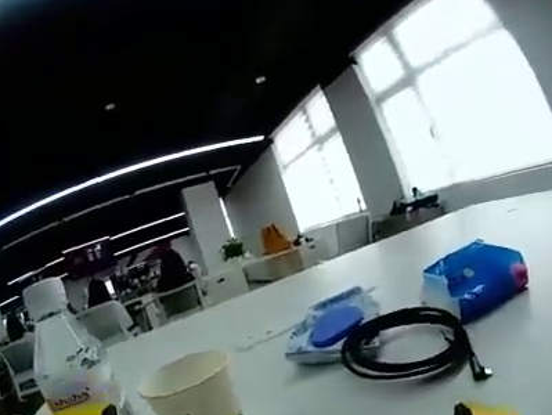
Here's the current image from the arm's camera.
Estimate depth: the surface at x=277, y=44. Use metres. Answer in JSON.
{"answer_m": 3.22}
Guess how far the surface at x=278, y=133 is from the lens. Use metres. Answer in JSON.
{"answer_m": 4.96}
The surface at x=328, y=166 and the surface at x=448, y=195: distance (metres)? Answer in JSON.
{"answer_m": 1.81}
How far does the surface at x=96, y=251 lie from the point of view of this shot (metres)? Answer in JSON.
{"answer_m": 3.50}
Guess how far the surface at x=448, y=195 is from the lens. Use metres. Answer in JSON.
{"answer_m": 2.40}
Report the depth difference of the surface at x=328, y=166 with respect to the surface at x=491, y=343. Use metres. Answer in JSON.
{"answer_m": 3.73}
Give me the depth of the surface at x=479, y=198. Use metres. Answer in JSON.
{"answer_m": 2.11}
